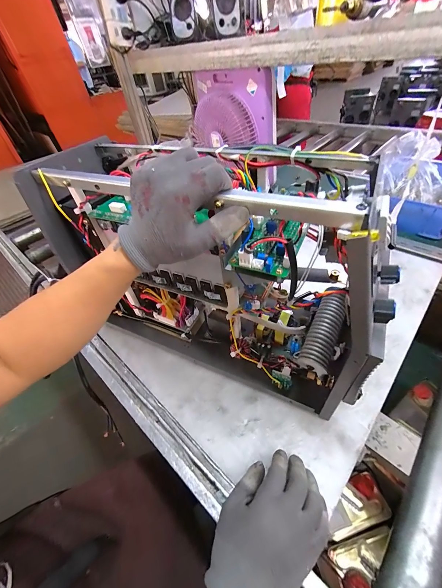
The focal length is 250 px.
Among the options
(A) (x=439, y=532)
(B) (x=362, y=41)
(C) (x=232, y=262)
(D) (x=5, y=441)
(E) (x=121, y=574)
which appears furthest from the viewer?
(D) (x=5, y=441)

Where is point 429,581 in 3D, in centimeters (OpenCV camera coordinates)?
(21.1, 29.0, 26.3)

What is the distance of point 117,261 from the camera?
24.8 centimetres

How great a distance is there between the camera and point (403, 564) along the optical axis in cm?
27.5

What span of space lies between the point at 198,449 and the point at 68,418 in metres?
1.123

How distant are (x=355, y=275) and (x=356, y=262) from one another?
13 mm

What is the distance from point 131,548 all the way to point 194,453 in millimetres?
207

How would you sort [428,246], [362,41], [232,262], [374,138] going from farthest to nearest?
[374,138]
[428,246]
[362,41]
[232,262]

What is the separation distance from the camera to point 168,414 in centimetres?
39.7

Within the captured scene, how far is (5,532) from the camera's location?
0.360m

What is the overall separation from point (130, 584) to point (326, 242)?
54.3 cm

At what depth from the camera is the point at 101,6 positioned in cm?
78.4

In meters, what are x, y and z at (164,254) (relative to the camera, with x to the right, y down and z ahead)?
(-0.053, -0.038, 0.239)

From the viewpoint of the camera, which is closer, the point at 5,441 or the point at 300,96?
the point at 5,441

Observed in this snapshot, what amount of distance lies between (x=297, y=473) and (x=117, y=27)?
1291 mm

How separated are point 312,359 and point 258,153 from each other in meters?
0.258

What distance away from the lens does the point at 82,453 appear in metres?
1.142

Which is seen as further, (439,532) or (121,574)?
(121,574)

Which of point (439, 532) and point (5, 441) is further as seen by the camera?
point (5, 441)

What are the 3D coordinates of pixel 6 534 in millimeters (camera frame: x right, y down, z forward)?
(-290, 325, 360)

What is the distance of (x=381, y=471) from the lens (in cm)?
70.6

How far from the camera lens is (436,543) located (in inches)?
11.02

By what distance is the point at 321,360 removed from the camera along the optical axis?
1.013 ft
